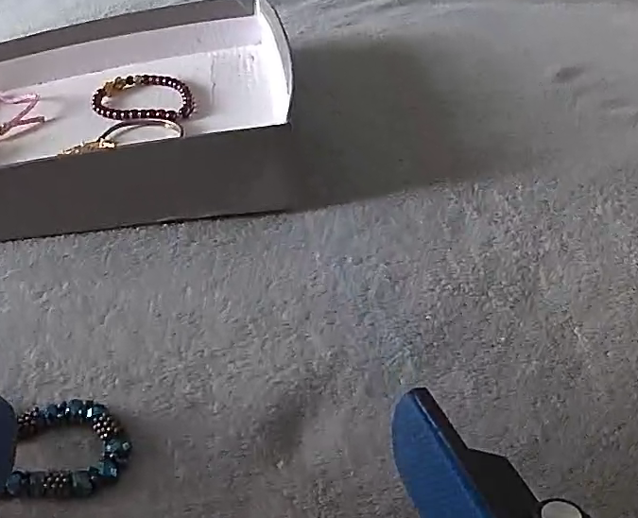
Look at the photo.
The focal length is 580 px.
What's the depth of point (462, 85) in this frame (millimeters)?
roughly 312 mm
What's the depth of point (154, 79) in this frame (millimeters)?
roughly 325 mm
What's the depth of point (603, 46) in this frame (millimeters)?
roughly 363 mm
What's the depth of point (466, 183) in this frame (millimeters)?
roughly 237 mm
